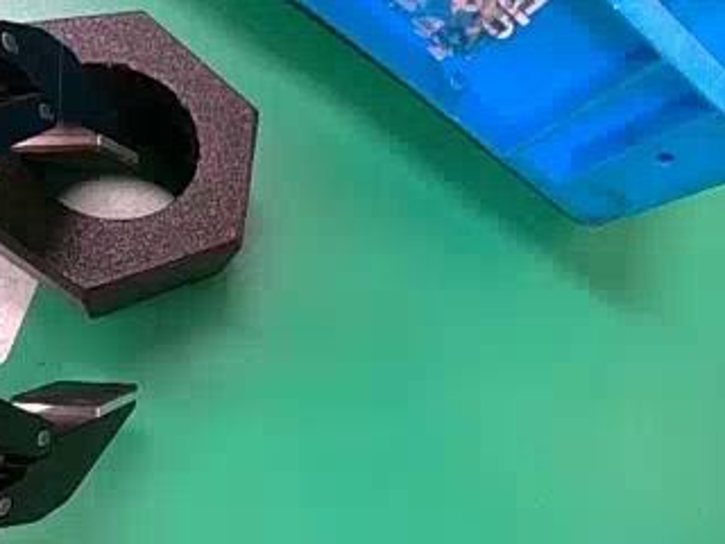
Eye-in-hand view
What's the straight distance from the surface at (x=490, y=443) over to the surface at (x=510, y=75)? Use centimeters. 17.9 cm
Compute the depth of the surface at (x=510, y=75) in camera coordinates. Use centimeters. 23.2 cm
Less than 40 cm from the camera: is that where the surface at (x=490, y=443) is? yes
